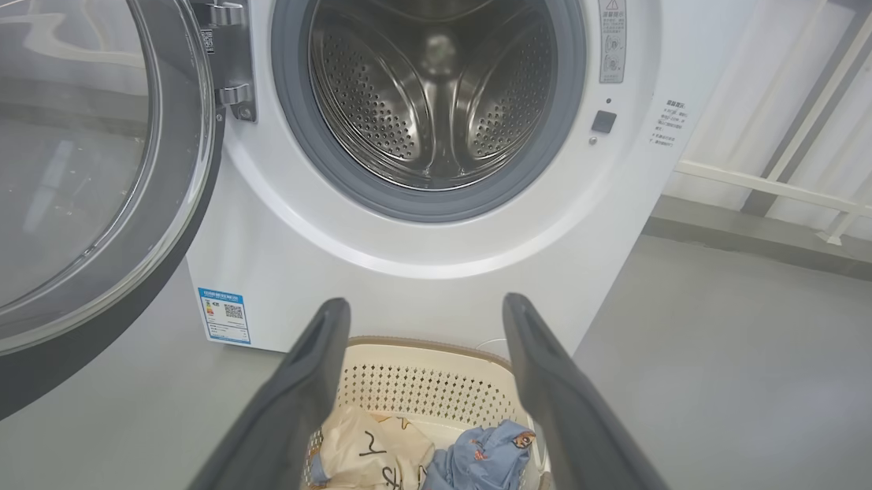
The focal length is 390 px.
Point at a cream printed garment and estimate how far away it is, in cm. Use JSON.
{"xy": [376, 452], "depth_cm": 44.5}
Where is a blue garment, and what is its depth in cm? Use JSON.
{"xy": [473, 472], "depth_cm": 42.1}
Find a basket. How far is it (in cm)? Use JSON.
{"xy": [435, 383], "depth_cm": 55.0}
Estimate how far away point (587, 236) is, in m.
0.474
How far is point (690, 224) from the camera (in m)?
1.238
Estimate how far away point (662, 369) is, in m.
0.744
